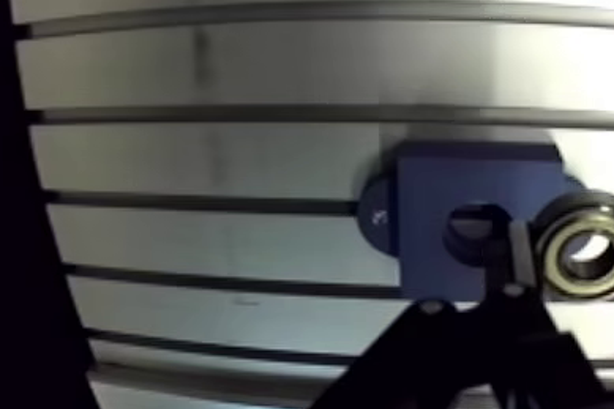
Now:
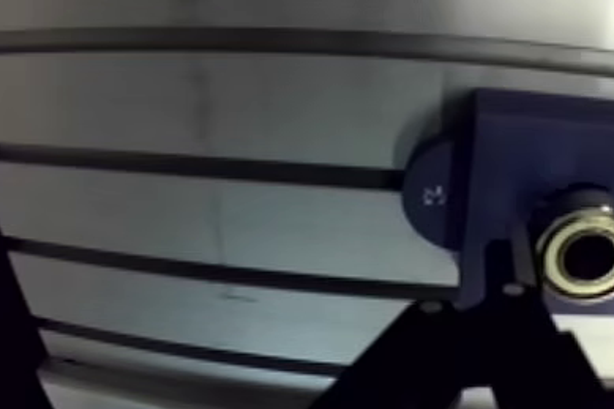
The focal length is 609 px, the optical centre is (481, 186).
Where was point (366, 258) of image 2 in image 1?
[338, 266]
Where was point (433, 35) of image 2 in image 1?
[374, 105]
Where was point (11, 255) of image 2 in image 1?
[69, 277]
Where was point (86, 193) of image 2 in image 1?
[131, 226]
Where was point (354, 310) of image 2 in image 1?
[336, 308]
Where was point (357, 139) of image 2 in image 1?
[325, 180]
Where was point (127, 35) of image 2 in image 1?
[160, 111]
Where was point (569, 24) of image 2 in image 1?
[463, 90]
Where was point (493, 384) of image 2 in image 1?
on the gripper
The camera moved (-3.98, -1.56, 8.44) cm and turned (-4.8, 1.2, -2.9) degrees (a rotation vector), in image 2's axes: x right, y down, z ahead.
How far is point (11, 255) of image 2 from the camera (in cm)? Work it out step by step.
Same point in image 1: (69, 277)
Lens distortion: too large to triangulate
Estimated depth ≈ 23.1 cm
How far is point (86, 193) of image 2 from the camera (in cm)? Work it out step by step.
Same point in image 1: (131, 226)
Lens distortion: too large to triangulate
Estimated depth ≈ 21.6 cm
